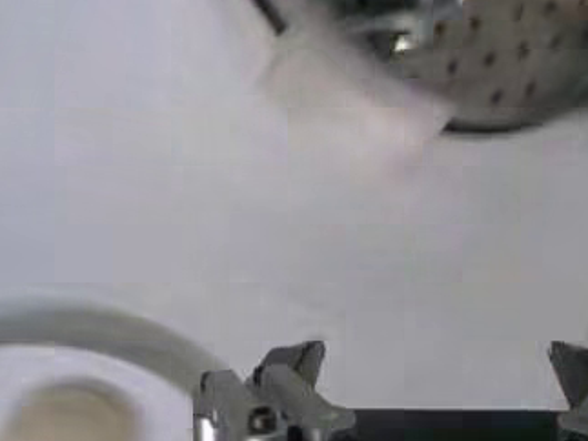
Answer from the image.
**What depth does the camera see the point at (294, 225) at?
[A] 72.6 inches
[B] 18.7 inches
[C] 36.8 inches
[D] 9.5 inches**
[B]

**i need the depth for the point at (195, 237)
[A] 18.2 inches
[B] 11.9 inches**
[A]

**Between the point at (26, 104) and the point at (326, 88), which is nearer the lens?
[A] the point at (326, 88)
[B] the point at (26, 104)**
[A]

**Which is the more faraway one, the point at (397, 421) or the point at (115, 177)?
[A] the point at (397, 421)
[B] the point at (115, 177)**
[B]

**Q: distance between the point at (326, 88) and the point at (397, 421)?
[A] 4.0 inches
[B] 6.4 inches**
[B]

